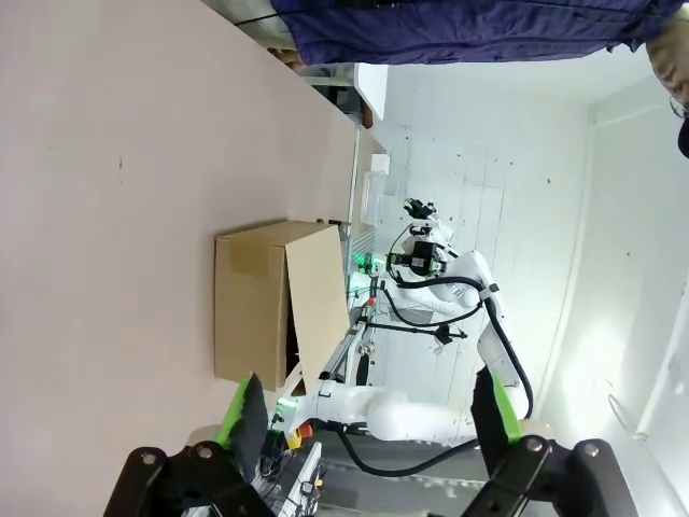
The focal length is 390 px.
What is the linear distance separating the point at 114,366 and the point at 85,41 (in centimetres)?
25.6

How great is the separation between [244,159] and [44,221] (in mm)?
297

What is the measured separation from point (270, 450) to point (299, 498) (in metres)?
0.363

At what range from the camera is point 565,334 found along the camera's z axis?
3093 millimetres

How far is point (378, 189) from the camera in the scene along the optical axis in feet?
7.411

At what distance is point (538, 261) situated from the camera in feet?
10.253

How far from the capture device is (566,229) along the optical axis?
9.886 feet

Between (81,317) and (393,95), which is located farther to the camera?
(393,95)

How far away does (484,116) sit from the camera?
2988 millimetres

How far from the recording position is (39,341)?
0.201m

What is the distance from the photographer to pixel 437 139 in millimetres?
3120

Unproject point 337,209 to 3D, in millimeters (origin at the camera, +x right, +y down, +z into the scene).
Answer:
(-19, -138, 972)

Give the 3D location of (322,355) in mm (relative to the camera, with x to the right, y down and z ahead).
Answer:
(-31, 125, 522)

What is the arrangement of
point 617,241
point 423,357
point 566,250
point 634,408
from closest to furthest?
point 634,408
point 617,241
point 566,250
point 423,357

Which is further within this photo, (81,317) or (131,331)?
(131,331)

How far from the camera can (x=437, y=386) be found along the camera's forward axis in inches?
143.01

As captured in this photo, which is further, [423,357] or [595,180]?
[423,357]

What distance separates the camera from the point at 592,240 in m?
2.761

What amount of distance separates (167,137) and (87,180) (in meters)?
0.102

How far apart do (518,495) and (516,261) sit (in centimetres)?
341.2

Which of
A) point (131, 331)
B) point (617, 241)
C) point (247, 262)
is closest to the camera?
point (131, 331)

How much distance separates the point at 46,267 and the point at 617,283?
9.819 ft

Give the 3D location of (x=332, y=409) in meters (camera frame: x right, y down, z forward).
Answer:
(-0.034, 0.390, 0.998)
